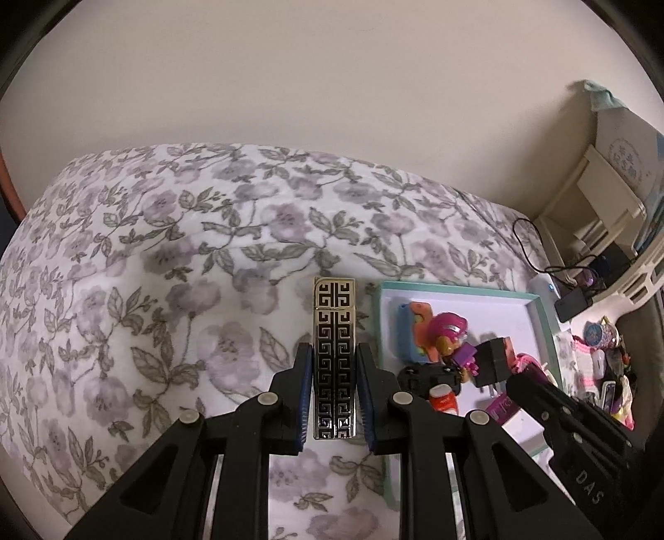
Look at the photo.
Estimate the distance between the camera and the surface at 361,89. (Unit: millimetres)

About 351 mm.

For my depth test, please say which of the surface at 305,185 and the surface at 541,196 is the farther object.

The surface at 541,196.

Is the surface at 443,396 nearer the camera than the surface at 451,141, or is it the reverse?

The surface at 443,396.

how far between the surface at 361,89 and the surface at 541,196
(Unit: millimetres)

About 528 mm.

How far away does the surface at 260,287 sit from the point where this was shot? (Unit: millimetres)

About 277 mm.

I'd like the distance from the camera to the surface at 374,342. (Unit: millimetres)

About 266 mm.

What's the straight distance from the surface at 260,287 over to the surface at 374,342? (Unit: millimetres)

About 138 mm.

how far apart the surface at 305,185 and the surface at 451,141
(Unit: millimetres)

About 316 mm.

